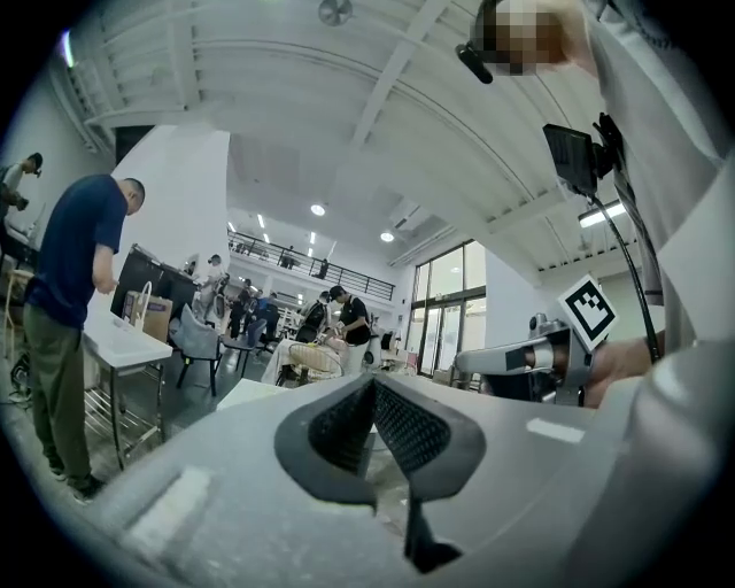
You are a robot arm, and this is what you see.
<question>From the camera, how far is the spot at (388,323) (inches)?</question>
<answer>291.6 in</answer>
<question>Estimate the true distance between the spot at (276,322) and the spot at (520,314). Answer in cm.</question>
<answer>510.0 cm</answer>
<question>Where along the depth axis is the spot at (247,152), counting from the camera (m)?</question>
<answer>4.229 m</answer>
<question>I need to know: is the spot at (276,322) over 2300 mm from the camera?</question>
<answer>yes</answer>
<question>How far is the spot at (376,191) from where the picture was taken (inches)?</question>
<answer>212.7 in</answer>
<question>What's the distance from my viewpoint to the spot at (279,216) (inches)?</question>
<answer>276.5 in</answer>
